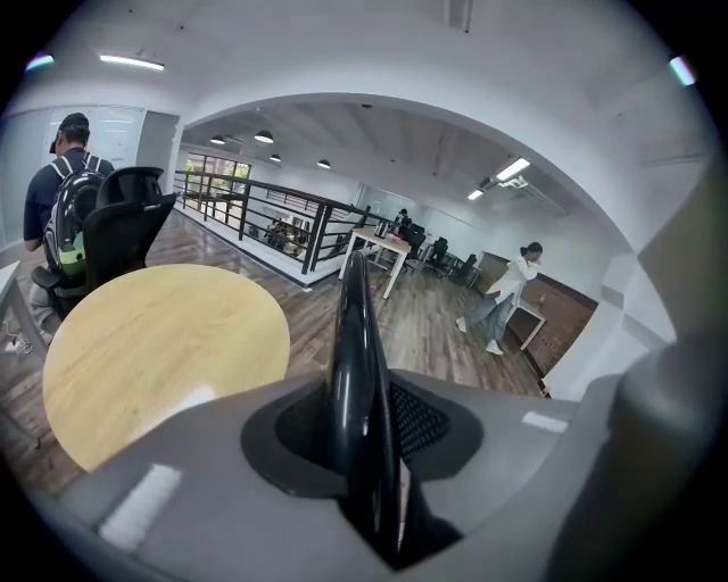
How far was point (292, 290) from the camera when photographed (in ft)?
5.919

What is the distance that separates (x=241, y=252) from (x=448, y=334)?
3072 mm

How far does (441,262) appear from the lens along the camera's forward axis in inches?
189.84

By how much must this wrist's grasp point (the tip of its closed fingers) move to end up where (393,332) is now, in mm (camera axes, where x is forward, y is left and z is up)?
(1634, -339, -423)

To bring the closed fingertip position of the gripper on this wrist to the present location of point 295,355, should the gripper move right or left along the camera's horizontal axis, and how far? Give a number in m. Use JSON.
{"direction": "left", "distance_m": 0.461}

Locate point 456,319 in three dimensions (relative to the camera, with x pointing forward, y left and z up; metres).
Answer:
(2.575, -1.593, -0.541)

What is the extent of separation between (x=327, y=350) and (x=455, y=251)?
4962 mm

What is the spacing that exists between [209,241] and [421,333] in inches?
129.50

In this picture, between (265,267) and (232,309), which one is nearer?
(232,309)

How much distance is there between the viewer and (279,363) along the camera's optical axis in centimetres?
30.2

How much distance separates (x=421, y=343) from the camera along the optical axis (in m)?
1.727

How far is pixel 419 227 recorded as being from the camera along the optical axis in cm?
374.0

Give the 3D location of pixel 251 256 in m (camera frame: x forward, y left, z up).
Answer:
(2.073, 1.453, 0.418)

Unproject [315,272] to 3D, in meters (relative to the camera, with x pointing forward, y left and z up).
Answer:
(2.180, 0.574, 0.195)

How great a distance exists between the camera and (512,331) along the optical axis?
2.851m

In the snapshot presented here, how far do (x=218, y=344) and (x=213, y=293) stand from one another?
7.31 inches

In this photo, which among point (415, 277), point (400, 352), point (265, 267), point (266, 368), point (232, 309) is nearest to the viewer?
point (266, 368)

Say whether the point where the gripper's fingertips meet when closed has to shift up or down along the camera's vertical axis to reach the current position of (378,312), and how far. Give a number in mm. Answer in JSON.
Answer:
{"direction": "down", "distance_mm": 243}

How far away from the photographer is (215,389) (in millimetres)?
202

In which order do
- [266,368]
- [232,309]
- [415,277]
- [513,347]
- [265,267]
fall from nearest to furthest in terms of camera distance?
[266,368] → [232,309] → [265,267] → [513,347] → [415,277]

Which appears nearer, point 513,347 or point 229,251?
point 229,251

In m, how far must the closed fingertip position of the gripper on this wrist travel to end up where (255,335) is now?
0.325

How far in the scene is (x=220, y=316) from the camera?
0.332 m

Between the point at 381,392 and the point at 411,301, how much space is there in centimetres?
266.2

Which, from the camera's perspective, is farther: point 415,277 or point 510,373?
point 415,277

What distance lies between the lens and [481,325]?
2747mm

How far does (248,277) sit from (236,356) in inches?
69.20
